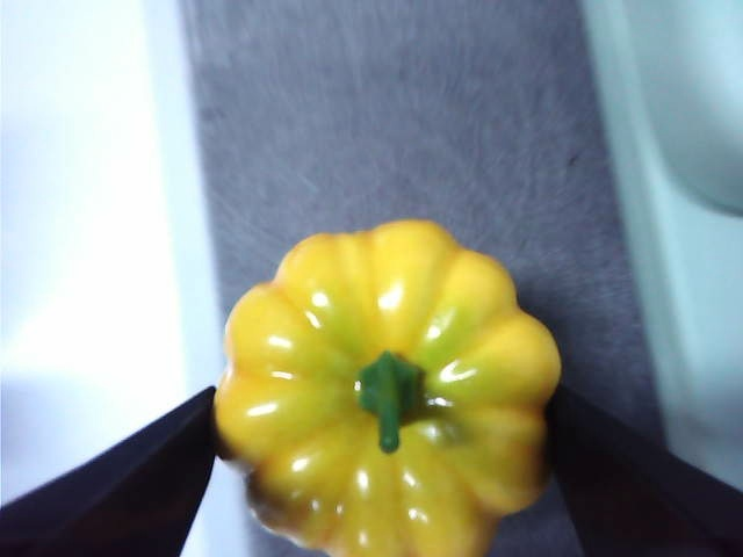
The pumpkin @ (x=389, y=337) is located 2 centimetres from the end effector's fingertips.
